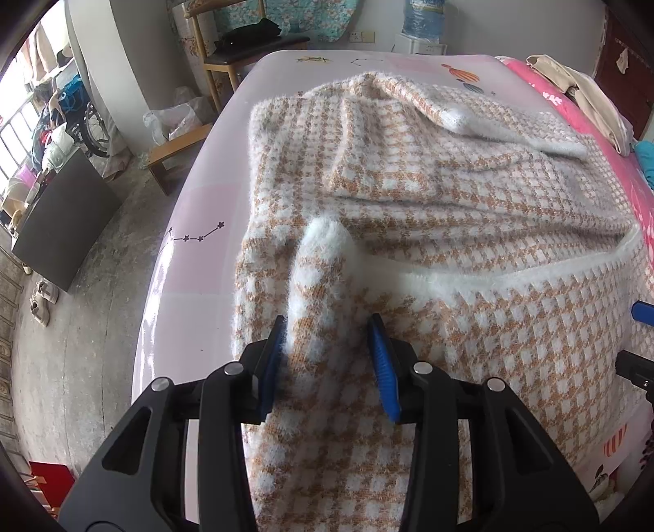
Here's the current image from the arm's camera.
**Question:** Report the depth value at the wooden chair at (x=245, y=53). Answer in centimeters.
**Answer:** 68.3

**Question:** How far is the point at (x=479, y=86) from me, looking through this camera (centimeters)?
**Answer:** 31.6

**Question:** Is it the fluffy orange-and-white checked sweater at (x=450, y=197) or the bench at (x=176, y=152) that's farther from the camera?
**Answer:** bench

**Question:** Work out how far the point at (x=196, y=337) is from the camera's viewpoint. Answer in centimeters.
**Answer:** 13.7

